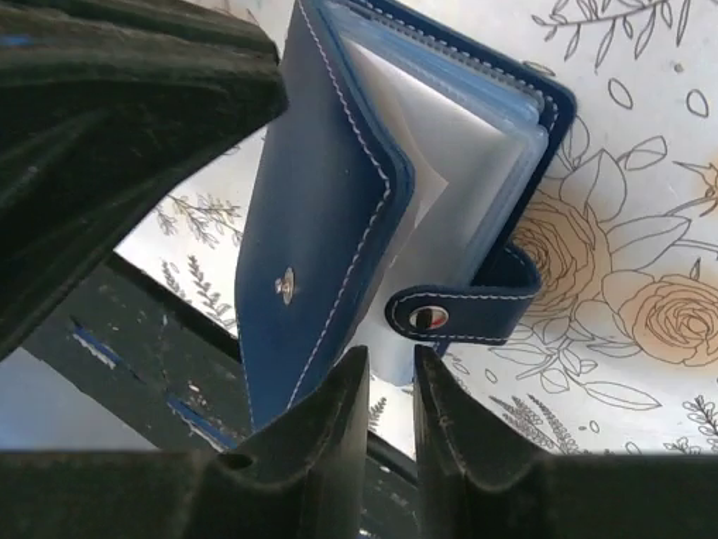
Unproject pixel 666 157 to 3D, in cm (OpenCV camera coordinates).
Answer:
(6.8, -2.5, 11.8)

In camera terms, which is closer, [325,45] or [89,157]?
[89,157]

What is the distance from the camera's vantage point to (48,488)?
0.108 ft

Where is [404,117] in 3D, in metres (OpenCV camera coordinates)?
(0.011, -0.035, 0.128)

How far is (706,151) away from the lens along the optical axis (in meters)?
0.114

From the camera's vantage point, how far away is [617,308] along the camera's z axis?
141 millimetres

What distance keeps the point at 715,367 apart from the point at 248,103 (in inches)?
5.03

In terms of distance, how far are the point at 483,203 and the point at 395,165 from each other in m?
0.042

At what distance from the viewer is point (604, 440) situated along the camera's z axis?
0.535ft

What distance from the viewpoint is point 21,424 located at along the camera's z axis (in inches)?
17.72

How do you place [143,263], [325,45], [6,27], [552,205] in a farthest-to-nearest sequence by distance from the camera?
[143,263] > [552,205] > [325,45] > [6,27]

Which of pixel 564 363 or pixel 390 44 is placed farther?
pixel 564 363

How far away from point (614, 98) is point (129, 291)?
23.6cm

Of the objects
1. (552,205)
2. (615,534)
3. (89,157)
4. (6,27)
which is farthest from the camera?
(552,205)

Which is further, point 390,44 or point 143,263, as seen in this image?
point 143,263

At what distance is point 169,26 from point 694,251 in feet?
0.389

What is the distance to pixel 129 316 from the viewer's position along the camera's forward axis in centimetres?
28.8

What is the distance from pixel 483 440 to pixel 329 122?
6.8cm

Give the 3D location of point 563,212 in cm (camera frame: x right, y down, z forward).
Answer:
(5.2, -1.4, 13.7)

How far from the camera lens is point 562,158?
131 millimetres

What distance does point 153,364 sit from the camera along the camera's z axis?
296mm

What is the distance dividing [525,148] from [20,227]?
9.6cm

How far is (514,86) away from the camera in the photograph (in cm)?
12.4
